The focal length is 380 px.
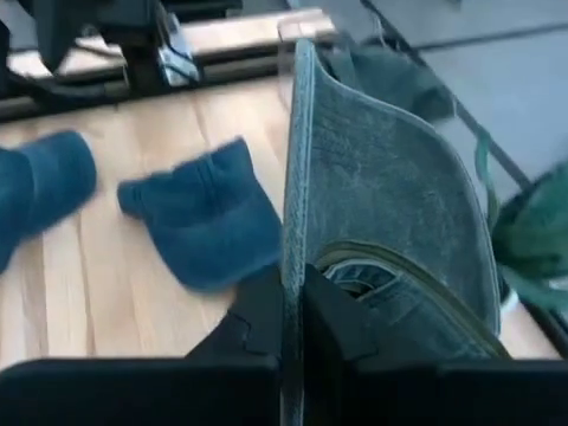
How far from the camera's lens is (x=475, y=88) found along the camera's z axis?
2165 mm

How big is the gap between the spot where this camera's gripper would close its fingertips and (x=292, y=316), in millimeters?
21

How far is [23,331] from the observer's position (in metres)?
0.385

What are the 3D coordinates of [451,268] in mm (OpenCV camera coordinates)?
(82, 27, 198)

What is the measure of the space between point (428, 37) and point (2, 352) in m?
2.623

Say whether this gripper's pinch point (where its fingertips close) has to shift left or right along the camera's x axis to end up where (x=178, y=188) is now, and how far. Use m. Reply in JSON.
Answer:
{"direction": "left", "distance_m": 0.121}

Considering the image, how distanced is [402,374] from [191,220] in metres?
0.412

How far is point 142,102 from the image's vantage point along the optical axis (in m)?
0.598

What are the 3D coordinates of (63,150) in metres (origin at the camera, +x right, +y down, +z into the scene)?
(-0.285, -0.080, 0.468)

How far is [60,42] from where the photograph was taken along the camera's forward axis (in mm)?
197

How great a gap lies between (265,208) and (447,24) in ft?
8.389

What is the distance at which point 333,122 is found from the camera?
0.559ft

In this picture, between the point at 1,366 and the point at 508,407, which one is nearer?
the point at 508,407

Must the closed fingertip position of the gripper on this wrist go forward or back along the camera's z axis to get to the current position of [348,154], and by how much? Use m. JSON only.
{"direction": "forward", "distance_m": 0.068}

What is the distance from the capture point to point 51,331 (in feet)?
1.277

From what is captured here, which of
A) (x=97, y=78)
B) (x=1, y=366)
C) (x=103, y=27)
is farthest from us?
(x=97, y=78)

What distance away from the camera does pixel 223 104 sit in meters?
0.617

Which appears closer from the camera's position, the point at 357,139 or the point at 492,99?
the point at 357,139

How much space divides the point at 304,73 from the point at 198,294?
1.169 feet

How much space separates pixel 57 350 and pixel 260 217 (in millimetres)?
265

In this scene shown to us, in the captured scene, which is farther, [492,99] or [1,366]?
[492,99]

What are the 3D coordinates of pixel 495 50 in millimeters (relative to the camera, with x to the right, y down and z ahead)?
(1239, -962, 2387)

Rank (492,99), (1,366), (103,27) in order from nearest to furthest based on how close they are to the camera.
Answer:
(1,366) → (103,27) → (492,99)

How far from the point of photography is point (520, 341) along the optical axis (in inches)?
18.09

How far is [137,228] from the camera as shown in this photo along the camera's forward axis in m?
0.472

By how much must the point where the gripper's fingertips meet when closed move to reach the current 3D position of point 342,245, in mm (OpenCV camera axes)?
(25, -5, 62)

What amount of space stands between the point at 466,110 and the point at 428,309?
2138 millimetres
